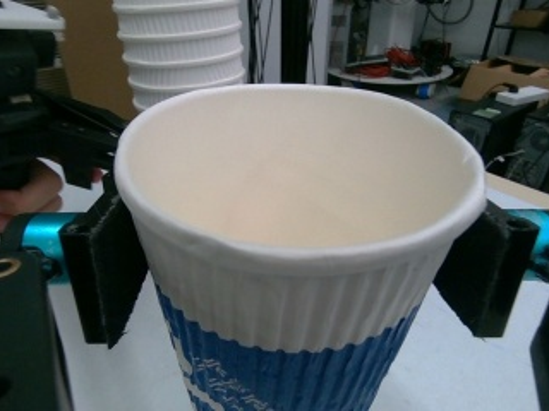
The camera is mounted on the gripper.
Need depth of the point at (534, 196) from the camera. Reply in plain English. Measured from the camera, the point at (534, 196) is 0.431 meters away.
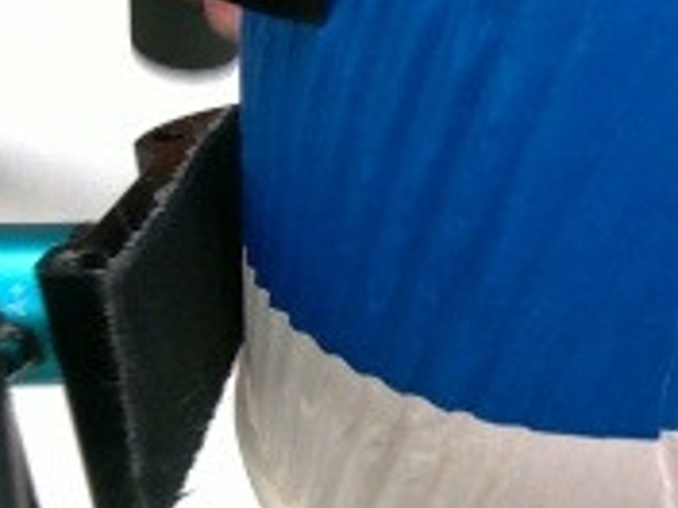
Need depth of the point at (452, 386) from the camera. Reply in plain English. Measured from the camera, the point at (452, 386) is 0.070 meters away.
